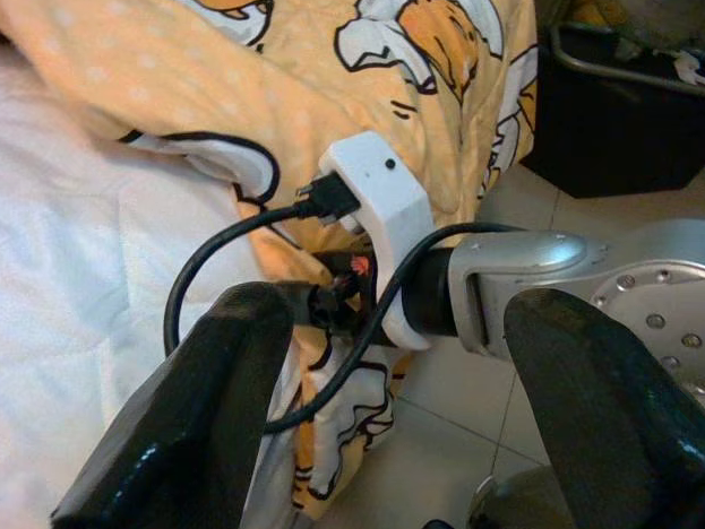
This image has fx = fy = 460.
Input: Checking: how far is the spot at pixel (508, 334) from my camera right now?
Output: 10.6 cm.
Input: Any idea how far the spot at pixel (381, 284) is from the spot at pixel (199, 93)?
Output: 18.0 cm.
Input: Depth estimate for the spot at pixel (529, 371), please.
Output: 9.5 cm.
